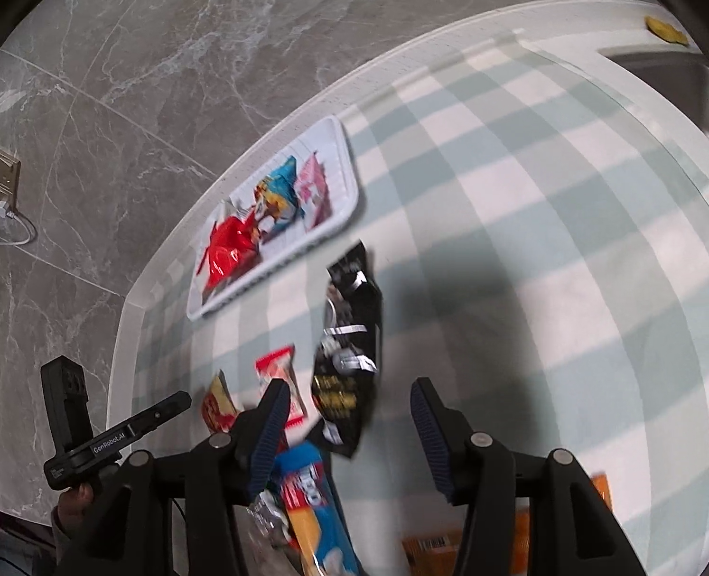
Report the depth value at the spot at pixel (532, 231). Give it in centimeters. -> 16.4 cm
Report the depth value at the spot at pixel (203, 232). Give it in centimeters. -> 41.6 cm
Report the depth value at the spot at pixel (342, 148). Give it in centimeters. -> 27.2 cm
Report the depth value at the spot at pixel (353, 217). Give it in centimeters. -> 26.4 cm
